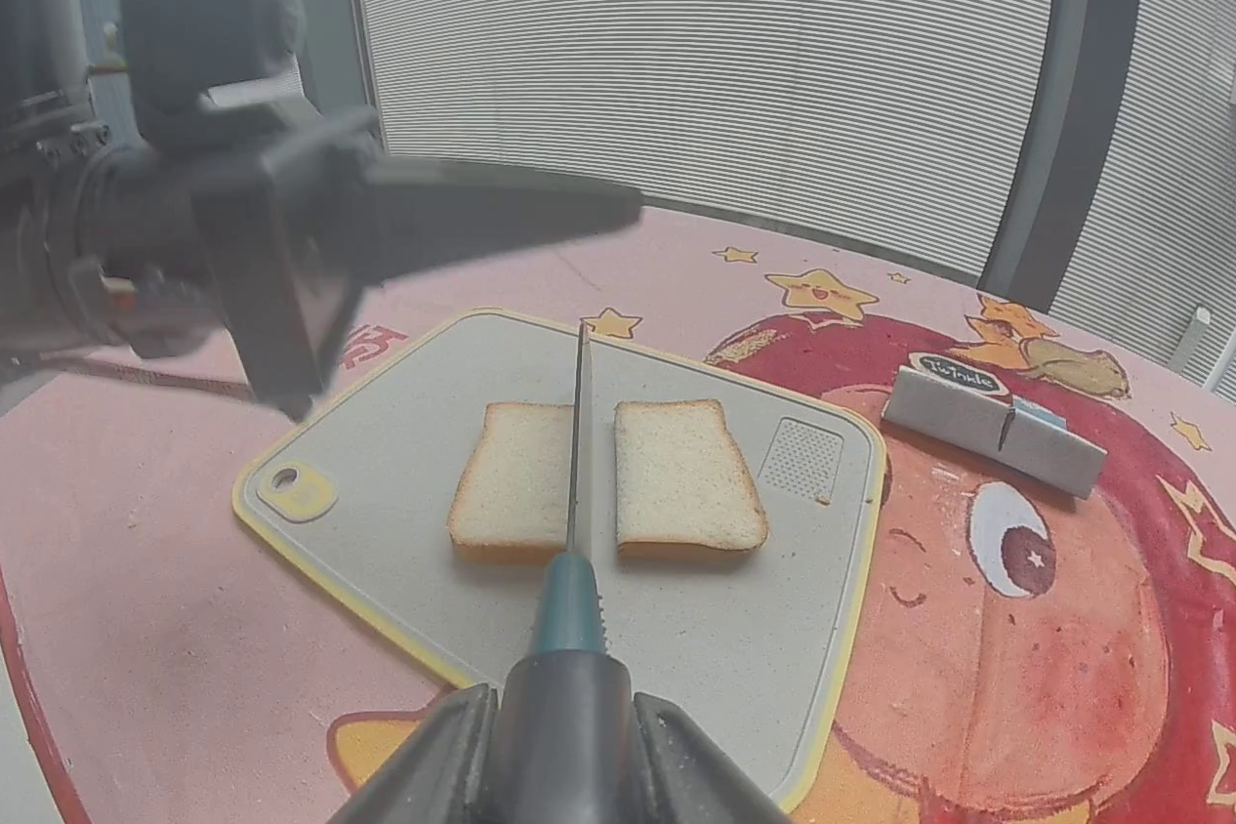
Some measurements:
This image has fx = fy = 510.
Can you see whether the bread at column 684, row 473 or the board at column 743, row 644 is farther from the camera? The farther one is the bread.
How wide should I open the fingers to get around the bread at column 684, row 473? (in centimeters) Just about 5.5 centimeters.
